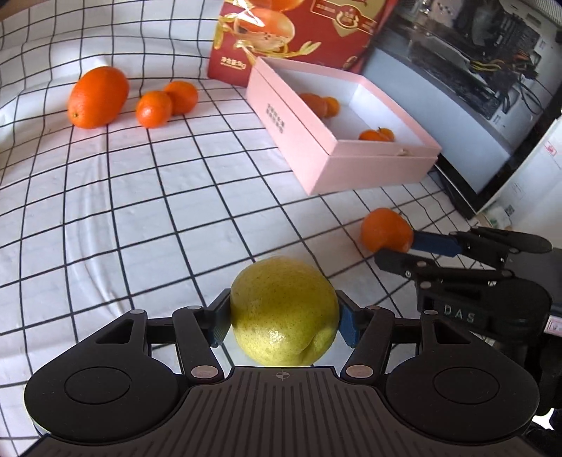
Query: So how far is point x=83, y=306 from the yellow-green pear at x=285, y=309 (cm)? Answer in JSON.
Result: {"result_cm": 14.0}
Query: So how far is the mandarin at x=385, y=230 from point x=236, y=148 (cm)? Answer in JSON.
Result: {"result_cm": 17.2}
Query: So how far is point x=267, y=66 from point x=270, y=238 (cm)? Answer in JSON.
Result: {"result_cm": 21.4}
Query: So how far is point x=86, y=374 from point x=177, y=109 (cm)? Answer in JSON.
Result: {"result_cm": 29.0}
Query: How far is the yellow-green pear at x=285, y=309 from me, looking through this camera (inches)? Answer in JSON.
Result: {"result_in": 4.2}
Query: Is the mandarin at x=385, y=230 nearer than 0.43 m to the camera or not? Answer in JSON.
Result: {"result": true}
